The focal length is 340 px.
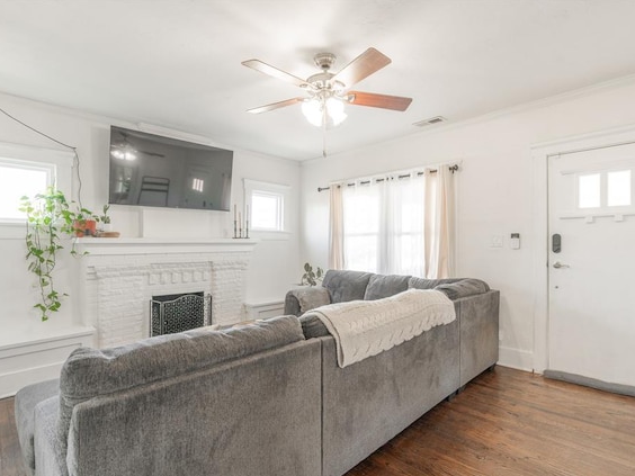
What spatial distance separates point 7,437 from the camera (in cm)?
235

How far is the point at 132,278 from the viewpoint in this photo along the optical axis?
381 cm

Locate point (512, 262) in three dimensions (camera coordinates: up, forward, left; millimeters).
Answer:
(-254, 3409, -2003)

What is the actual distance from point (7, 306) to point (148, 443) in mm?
3141

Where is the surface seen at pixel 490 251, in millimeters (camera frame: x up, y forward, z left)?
(-145, 3581, -1857)

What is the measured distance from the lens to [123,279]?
12.3 ft

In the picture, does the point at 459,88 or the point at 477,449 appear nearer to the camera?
the point at 477,449

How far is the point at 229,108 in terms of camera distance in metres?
3.53

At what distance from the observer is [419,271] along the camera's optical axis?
163 inches

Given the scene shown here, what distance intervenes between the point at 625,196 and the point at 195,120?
14.0 feet

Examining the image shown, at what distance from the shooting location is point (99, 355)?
1152 mm

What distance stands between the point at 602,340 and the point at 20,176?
18.4 ft

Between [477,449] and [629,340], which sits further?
[629,340]

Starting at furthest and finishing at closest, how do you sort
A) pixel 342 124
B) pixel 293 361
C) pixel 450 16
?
pixel 342 124 > pixel 450 16 > pixel 293 361

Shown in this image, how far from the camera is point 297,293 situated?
425cm

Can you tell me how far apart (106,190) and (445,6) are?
369 cm

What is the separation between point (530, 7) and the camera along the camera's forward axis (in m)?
1.93

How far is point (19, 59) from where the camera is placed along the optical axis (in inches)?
104

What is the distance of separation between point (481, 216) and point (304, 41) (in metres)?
2.56

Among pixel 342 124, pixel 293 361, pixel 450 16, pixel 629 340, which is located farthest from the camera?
pixel 342 124

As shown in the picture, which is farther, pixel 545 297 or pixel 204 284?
pixel 204 284

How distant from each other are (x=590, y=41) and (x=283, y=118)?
8.86 ft

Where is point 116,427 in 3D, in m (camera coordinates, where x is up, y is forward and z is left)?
(-0.58, 1.08, 0.62)
